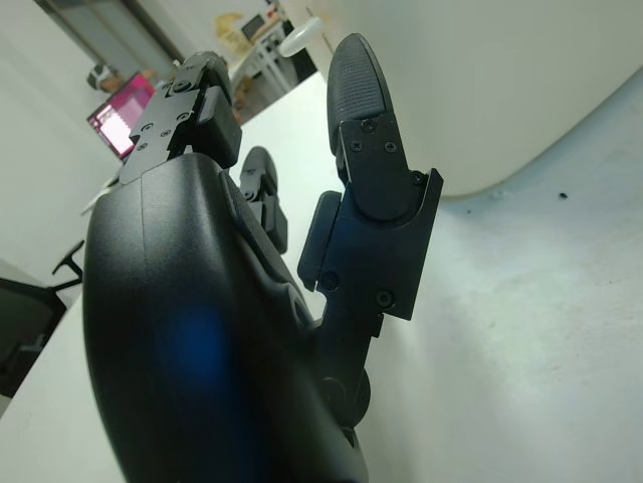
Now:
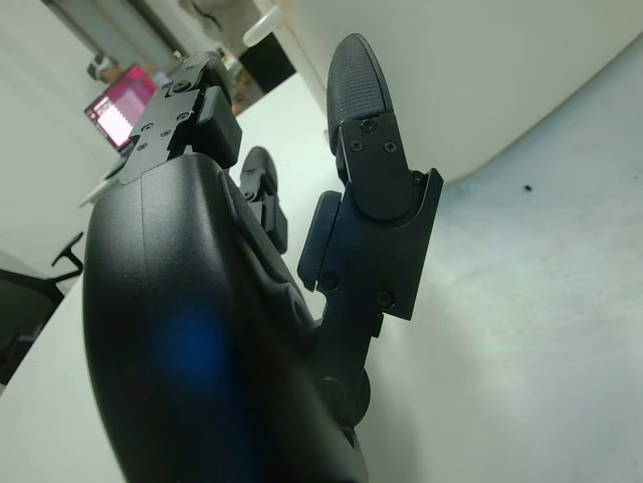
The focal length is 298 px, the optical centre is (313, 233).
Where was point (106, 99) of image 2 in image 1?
[109, 107]
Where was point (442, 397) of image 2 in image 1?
[493, 406]
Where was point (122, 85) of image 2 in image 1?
[124, 93]
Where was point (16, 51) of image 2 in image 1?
[17, 60]
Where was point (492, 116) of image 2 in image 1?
[525, 124]
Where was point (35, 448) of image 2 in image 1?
[48, 461]
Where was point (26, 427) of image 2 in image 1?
[37, 440]
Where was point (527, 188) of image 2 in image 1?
[563, 196]
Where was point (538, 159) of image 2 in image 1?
[569, 167]
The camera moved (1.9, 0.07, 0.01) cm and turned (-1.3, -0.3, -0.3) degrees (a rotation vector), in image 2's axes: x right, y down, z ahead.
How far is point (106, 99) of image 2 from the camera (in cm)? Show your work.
In image 1: (109, 107)
Lens distortion: small
Corrected for the turn = (109, 107) rotated by (1.3, 0.3, 0.3) degrees = (110, 98)
Parallax in x = 110 - 106 = 4 px, too small to triangulate
Estimated depth ≈ 133.1 cm
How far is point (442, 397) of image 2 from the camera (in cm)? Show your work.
In image 1: (493, 406)
Lens distortion: small
Corrected for the turn = (493, 406) rotated by (1.3, 0.3, 0.3) degrees = (492, 399)
Parallax in x = 492 - 442 = 50 px
Pixels from centre = 492 - 313 = 179 px
Depth = (focal length × move right - pixels from centre × move ahead) / parallax = (298 × 1.9 - 179 × 0.01) / 50 = (566.2 - 1.79) / 50 = 564.41 / 50 = 11.3 cm
